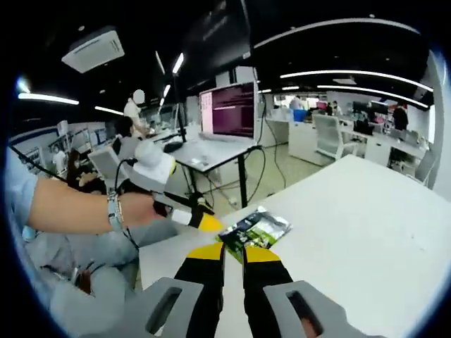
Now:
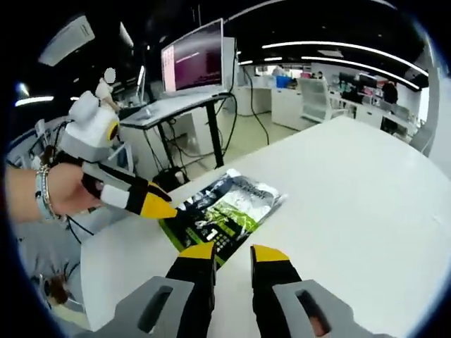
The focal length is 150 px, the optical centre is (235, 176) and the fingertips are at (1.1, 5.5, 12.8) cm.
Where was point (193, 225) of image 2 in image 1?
[238, 240]
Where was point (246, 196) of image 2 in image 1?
[269, 224]
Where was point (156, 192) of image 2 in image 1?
[208, 212]
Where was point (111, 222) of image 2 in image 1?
[169, 235]
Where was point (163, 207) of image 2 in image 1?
[214, 223]
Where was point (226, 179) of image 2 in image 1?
[257, 213]
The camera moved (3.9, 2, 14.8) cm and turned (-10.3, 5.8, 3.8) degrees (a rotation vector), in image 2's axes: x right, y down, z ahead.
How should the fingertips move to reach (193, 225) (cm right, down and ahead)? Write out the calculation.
In image 1: (238, 240)
Lens distortion: too large to triangulate
Depth by eye: about 18.4 cm
Right of the camera: about -5.5 cm
Down from the camera: about 6.5 cm
Offset = (right, down, depth) - fingertips = (-5.5, 6.5, 18.4) - (1.1, 5.5, 12.8) = (-6.6, 1.0, 5.6) cm
Would closing now pinch that exact spot? no
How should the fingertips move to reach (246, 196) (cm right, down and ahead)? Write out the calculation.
In image 1: (269, 224)
Lens distortion: small
Without the rotation = (269, 224) rotated by (10.3, -5.8, -3.8) degrees = (254, 193)
Shift in x = 254 - 246 = 8 px, too small to triangulate
Depth by eye: about 22.0 cm
Right of the camera = (x - centre x) * depth / focal length = (246 - 235) * 22.0 / 150 = 1.6 cm
Down from the camera = (y - centre y) * depth / focal length = (196 - 176) * 22.0 / 150 = 2.9 cm
Offset = (right, down, depth) - fingertips = (1.6, 2.9, 22.0) - (1.1, 5.5, 12.8) = (0.5, -2.6, 9.2) cm
Would closing now pinch that exact spot? no
